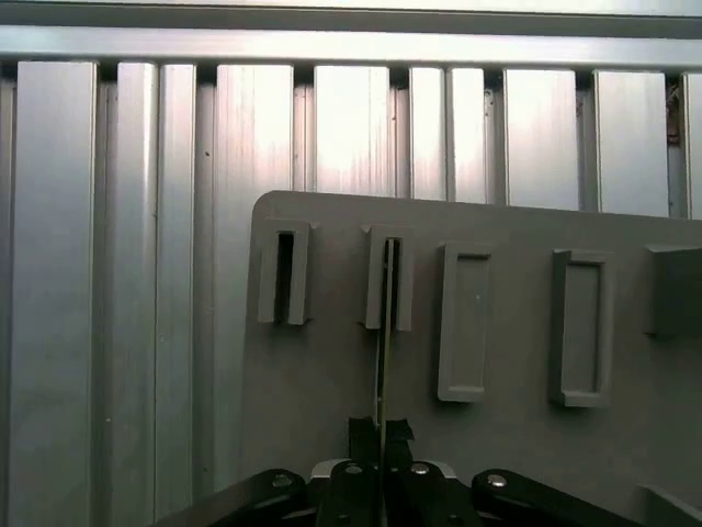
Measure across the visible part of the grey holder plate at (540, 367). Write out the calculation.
Physical span: about 10.7 cm
Edge pixels: (468, 479), (488, 206)
Span in pixels = sqrt((488 - 468)^2 + (479 - 206)^2) = 274 px
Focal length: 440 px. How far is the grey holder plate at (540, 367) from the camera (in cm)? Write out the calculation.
Distance from the camera = focal length * physical span / span in pixels = 440 * 10.7 / 274 = 17.2 cm
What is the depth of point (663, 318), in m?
0.167
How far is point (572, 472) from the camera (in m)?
0.169
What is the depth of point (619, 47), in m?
0.184
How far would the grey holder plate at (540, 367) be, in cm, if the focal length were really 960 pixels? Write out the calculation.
Distance from the camera = focal length * physical span / span in pixels = 960 * 10.7 / 274 = 37.5 cm
